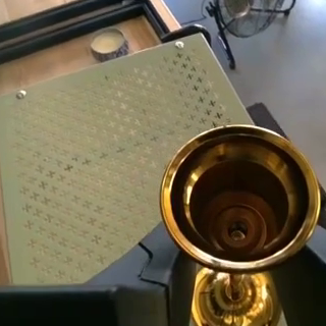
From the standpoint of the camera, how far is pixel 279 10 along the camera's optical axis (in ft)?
5.61

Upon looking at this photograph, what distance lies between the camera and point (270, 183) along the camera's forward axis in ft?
0.28

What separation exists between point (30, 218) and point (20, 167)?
0.168 feet

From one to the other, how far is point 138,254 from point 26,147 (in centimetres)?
27.9

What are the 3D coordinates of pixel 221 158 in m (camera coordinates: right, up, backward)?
(0.016, 0.001, -0.086)

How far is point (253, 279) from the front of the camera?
213mm

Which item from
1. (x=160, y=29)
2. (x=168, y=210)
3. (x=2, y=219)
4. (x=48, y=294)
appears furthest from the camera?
(x=160, y=29)

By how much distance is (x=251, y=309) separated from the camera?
215 millimetres

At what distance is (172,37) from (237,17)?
115.1 centimetres

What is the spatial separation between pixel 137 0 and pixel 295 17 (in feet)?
4.89

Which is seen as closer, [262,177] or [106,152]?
[262,177]

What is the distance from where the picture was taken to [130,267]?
0.214ft

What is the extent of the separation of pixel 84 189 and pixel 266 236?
222mm

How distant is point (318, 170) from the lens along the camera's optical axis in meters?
1.31

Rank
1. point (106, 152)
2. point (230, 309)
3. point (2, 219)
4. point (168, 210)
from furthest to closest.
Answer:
point (2, 219) > point (106, 152) > point (230, 309) > point (168, 210)

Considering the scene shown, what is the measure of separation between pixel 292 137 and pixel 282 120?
10.0cm

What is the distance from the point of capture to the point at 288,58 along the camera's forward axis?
162.4 centimetres

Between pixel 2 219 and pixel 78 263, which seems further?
pixel 2 219

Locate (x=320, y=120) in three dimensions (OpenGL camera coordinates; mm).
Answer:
(716, 193, -1420)

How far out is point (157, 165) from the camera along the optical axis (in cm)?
29.3

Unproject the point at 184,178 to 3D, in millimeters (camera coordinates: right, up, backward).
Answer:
(6, -4, -82)

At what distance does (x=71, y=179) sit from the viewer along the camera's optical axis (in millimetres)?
298
